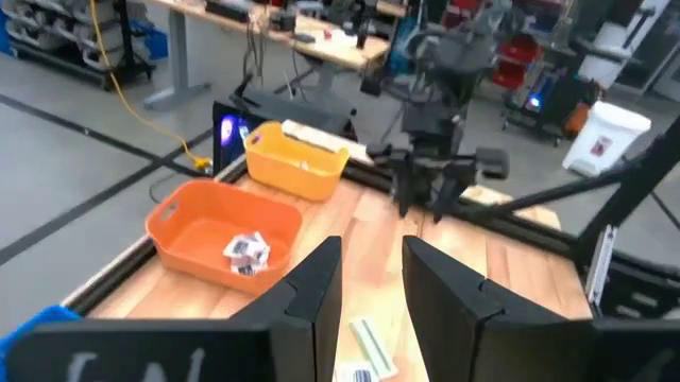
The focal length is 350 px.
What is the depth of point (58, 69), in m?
2.659
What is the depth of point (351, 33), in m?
2.254
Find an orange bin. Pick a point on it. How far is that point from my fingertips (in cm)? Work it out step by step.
Where the fingertips would meet: pixel (374, 254), depth: about 11.0 cm
Orange bin: pixel (208, 212), depth: about 58.5 cm
Ahead = object depth - fingertip depth = 58.5 - 11.0 = 47.5 cm
Right of the fingertips: about -23.9 cm
Down from the fingertips: about 1.3 cm
Total distance = sqrt(ahead^2 + right^2 + down^2) = sqrt(47.5^2 + (-23.9)^2 + 1.3^2) = 53.2 cm
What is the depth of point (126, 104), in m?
2.449
